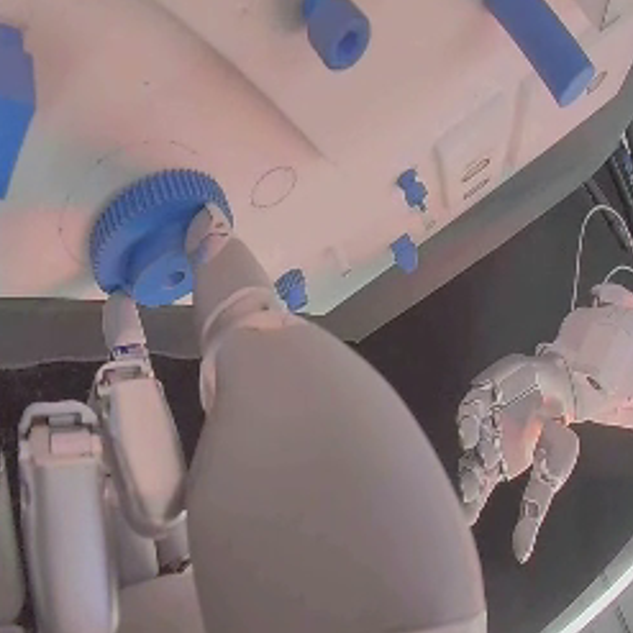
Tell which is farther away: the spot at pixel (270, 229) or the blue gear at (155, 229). spot at pixel (270, 229)
